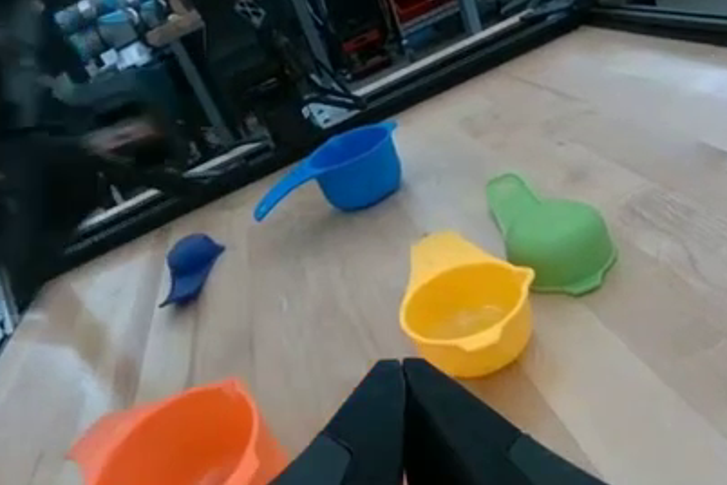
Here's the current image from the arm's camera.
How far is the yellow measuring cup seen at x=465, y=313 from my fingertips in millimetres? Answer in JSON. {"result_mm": 217}
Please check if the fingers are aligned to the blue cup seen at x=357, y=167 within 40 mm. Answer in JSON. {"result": true}
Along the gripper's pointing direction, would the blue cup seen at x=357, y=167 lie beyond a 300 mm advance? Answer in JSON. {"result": true}
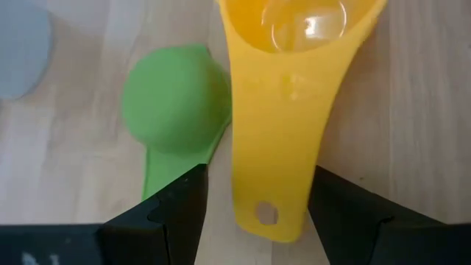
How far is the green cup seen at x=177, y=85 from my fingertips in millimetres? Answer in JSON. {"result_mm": 56}
